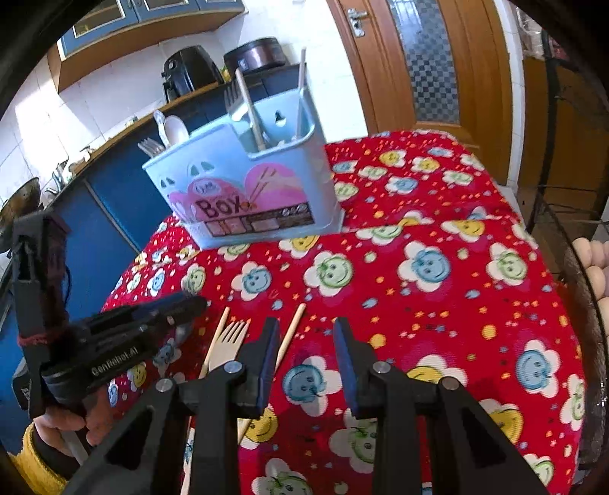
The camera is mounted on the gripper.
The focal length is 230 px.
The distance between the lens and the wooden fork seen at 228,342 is 0.168 meters.
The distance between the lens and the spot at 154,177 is 0.207 meters.
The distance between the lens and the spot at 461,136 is 0.920 meters.
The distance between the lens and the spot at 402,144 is 0.310 meters.
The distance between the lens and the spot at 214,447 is 0.042 meters.
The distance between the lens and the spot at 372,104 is 1.042 meters.
